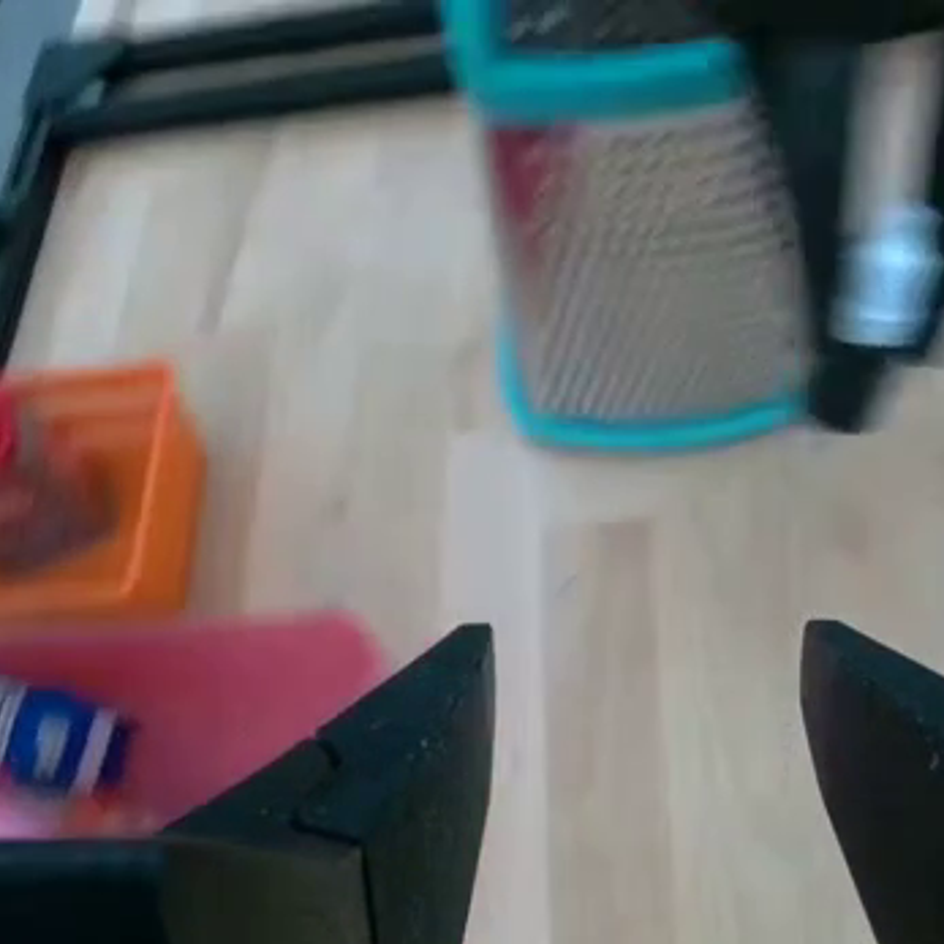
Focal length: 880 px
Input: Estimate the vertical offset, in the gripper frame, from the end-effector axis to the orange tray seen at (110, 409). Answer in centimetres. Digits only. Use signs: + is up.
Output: -4.6
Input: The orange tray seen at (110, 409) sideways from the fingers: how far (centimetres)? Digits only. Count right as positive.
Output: -22.4
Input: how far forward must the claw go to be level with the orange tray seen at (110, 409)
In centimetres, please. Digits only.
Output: 30.5
